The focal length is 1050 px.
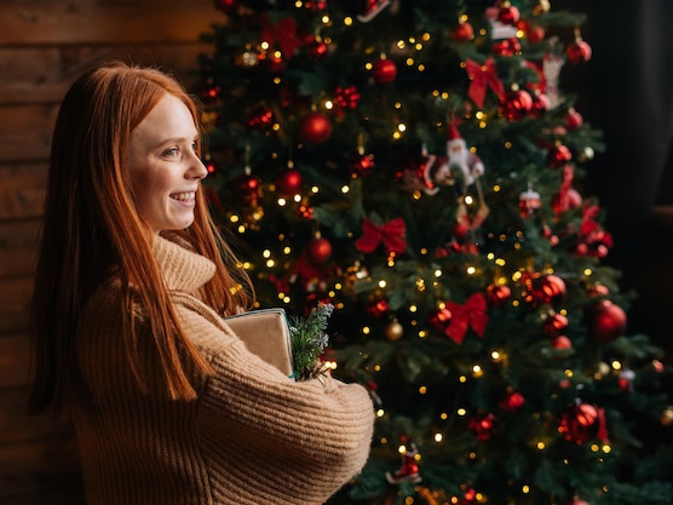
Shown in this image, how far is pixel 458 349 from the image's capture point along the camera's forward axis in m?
2.72

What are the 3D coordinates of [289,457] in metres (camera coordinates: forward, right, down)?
(1.54, -0.07, 0.30)

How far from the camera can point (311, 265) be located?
2.69 meters

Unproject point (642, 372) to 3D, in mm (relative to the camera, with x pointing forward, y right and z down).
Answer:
(3220, 938, 368)

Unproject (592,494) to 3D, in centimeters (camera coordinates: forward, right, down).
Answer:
(284, 69, 66)

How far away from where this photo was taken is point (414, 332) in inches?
109

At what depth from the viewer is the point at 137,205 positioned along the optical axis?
1.58 meters

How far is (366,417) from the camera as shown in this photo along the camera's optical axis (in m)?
1.62

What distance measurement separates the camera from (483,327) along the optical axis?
8.77 ft

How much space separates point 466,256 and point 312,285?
1.33ft

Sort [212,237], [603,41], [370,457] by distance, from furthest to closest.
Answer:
[603,41], [370,457], [212,237]

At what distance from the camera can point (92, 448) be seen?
62.5 inches

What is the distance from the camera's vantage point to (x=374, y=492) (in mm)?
2598

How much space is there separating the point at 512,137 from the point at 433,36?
14.3 inches

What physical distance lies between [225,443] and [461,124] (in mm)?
1538

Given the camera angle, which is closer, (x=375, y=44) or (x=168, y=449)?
(x=168, y=449)

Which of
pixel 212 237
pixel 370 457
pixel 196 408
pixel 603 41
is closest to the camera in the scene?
pixel 196 408

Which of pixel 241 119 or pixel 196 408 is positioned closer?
pixel 196 408

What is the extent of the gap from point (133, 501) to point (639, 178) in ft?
7.99

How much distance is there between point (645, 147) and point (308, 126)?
1.37m

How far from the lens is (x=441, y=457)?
276cm

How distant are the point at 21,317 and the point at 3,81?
0.72m
